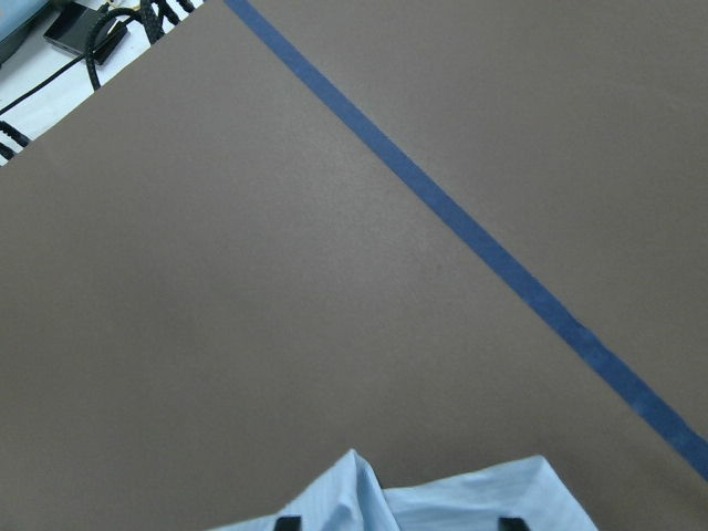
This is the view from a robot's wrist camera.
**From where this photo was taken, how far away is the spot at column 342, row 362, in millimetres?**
Approx. 215 mm.

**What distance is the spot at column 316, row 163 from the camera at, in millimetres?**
Approx. 251 mm.

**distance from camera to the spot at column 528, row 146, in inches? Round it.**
Approx. 9 in.

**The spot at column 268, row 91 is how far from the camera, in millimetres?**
Approx. 273 mm.

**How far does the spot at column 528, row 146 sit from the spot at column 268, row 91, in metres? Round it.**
Approx. 0.14 m.

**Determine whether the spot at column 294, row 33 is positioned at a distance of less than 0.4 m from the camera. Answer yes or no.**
Yes.

